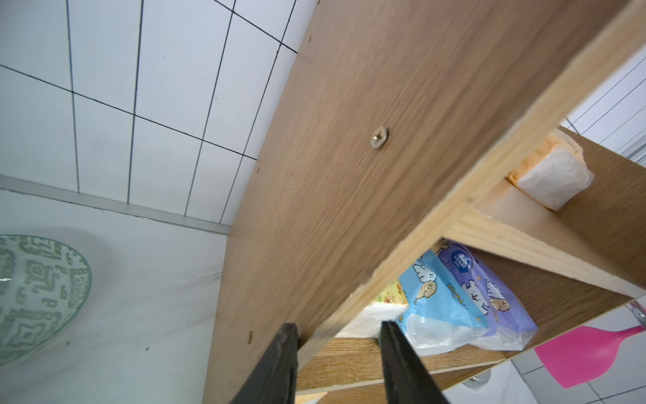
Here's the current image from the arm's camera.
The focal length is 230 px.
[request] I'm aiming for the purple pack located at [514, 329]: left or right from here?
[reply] Right.
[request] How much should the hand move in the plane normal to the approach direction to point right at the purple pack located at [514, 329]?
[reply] Right: 18.9 cm, down: 12.8 cm.
